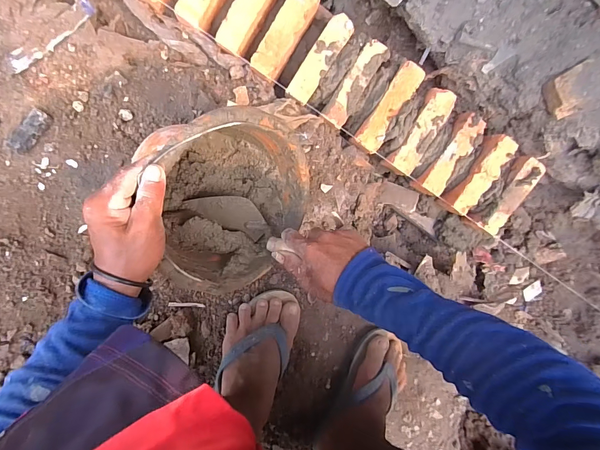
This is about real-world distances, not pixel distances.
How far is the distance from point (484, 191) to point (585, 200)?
310 mm

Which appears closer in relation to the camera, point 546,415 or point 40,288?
point 546,415

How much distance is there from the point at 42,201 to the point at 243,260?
321 mm

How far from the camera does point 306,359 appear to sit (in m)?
0.617

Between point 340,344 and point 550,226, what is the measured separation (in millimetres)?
717

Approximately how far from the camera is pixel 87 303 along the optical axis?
313mm

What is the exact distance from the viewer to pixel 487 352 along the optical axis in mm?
326

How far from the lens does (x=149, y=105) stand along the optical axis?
0.550m

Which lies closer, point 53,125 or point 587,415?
point 587,415

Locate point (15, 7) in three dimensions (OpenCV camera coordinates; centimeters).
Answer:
(-42.4, -32.4, 49.9)

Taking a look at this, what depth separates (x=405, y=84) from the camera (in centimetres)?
60.4

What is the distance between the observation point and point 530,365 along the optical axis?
1.009 feet

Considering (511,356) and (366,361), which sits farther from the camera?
(366,361)

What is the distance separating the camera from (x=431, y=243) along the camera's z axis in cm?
91.5

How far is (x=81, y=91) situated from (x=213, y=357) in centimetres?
47.6

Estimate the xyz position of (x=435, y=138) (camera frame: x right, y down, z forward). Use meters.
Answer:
(0.249, -0.158, 0.631)

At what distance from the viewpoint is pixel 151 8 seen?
59.1 centimetres

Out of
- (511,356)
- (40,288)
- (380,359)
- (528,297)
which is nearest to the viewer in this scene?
(511,356)

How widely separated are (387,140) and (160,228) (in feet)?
1.477

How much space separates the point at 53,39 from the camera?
506 mm

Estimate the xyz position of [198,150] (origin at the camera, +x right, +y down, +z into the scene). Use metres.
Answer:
(-0.158, -0.115, 0.527)

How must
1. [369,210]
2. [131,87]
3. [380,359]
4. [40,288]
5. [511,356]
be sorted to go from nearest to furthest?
[511,356] < [40,288] < [131,87] < [380,359] < [369,210]

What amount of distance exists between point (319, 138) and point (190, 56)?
10.48 inches
